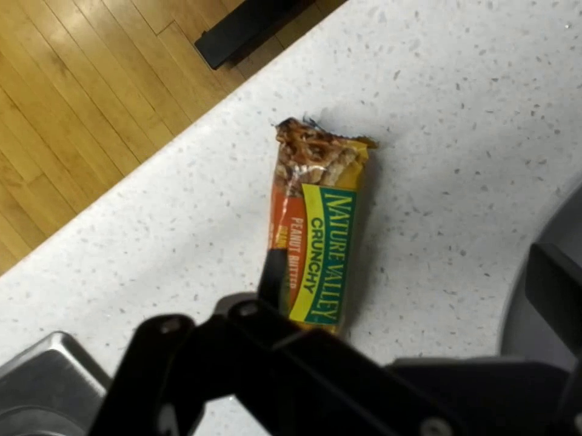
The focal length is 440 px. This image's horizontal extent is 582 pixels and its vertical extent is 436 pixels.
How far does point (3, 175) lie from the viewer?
44.96 inches

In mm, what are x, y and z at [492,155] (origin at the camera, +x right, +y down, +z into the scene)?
(95, -30, 204)

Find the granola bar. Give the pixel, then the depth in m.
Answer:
(315,236), 0.204 m

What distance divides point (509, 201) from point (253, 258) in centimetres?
13.1

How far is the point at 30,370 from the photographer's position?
26.9 centimetres

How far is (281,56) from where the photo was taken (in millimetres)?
216

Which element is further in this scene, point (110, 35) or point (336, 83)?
point (110, 35)

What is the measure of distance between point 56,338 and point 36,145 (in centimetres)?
99.8

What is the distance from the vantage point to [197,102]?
1.03 metres

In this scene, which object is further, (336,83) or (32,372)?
(32,372)

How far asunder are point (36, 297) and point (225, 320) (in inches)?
7.86

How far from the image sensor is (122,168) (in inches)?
42.70

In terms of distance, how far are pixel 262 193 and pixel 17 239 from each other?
3.810ft

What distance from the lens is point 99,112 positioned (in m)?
1.07

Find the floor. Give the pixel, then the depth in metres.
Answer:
(23,122), 1.105 metres

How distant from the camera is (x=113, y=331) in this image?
0.853 ft

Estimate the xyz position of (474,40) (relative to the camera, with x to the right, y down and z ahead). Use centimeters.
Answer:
(8.3, -8.0, 19.6)

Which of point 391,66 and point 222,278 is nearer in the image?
point 391,66

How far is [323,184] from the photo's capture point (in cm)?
19.9
